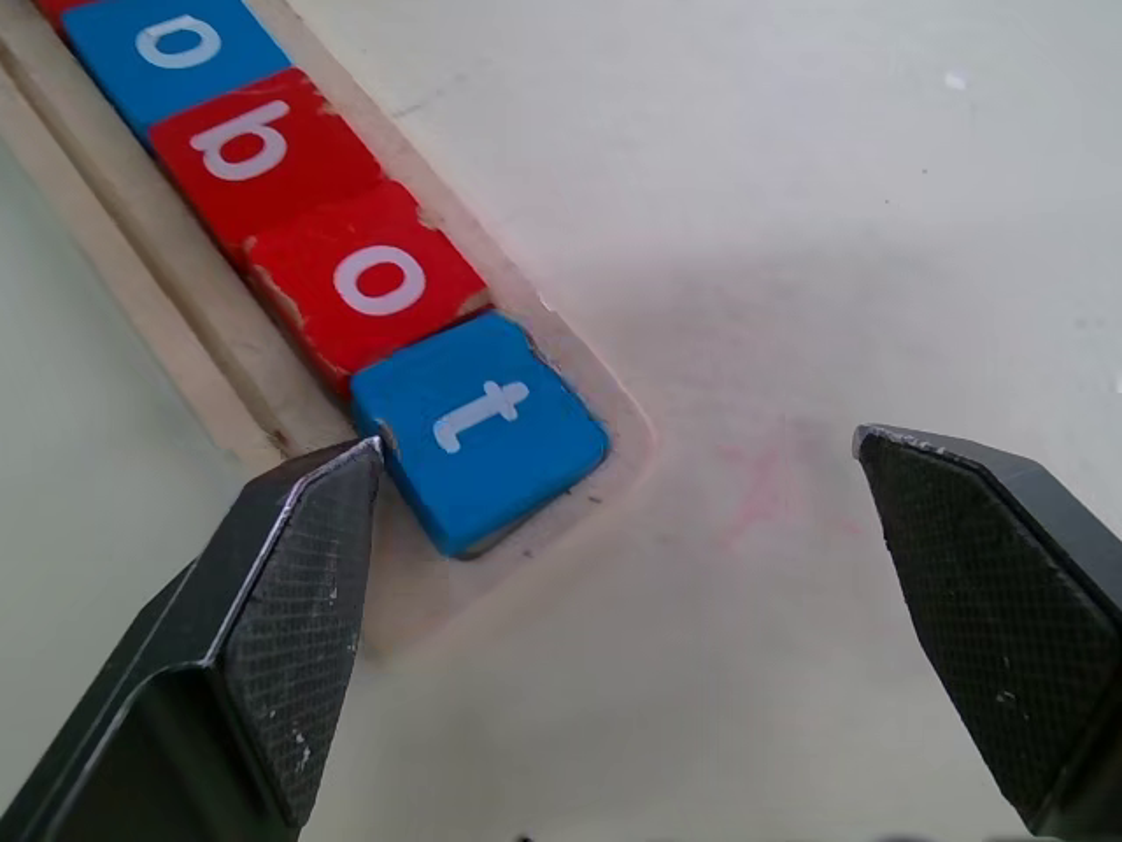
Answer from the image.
Query: What's the minimum gripper opening that fits around the blue block at (x=488, y=434), in centimeters?
Result: Roughly 3.0 centimeters
Query: Guess how far the blue block at (x=488, y=434) is from the lens. (Unit: centimeters)
Result: Roughly 10.5 centimeters
